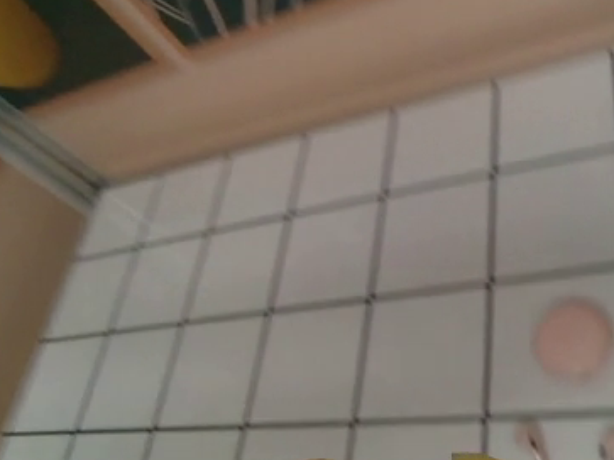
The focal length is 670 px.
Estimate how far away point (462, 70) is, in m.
0.611
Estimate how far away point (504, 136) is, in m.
0.552
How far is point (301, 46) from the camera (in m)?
0.625
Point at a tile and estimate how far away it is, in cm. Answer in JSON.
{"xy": [427, 342], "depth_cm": 48.6}
